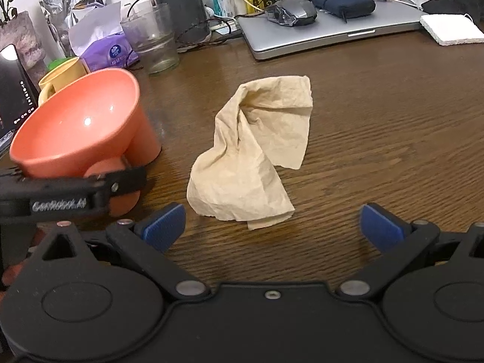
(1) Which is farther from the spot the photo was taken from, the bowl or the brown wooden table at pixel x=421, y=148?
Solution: The bowl
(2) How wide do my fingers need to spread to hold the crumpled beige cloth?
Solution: About 2.9 inches
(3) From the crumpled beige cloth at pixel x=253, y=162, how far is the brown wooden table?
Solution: About 5.4 inches
